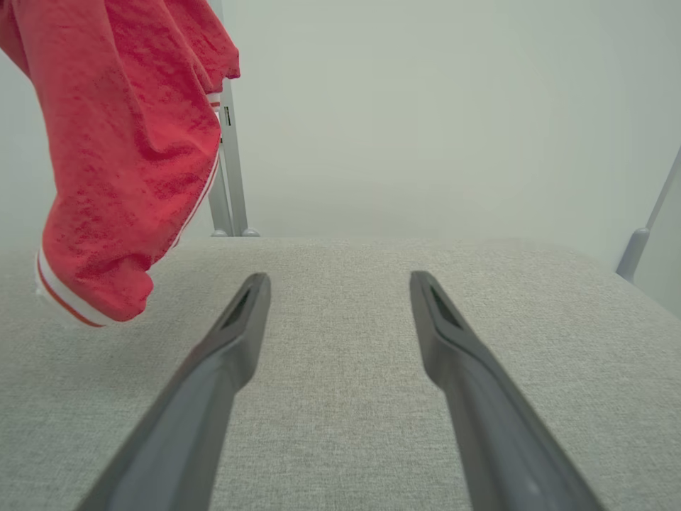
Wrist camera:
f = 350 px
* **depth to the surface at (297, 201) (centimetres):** 77.4
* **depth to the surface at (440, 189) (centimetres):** 77.8
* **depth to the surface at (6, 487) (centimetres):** 18.1
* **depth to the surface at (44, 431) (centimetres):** 21.0
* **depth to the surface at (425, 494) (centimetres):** 19.4
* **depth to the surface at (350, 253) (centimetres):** 42.8
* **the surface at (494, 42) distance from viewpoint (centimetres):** 64.6
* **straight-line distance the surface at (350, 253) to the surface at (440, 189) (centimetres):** 43.1
